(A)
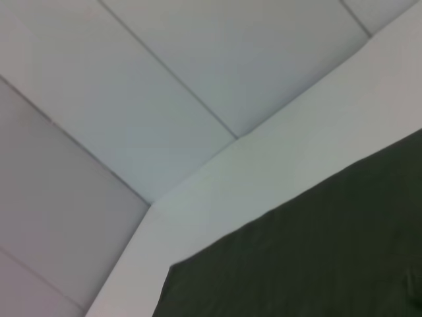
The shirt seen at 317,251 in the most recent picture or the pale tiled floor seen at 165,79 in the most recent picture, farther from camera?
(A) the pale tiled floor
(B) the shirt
(A) the pale tiled floor
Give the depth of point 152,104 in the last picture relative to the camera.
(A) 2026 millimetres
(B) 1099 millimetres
(B) 1099 millimetres
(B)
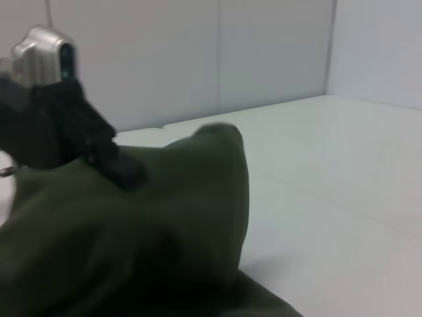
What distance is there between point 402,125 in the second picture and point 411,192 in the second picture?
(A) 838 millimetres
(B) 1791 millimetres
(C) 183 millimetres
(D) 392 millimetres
(D) 392 millimetres
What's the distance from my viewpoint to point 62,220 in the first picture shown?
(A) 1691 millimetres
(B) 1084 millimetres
(B) 1084 millimetres
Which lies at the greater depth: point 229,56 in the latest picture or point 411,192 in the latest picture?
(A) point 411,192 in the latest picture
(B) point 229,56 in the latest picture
(B) point 229,56 in the latest picture
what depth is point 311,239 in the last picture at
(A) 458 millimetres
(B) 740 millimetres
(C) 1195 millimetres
(A) 458 millimetres
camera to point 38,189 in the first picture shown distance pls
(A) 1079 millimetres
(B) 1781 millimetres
(A) 1079 millimetres
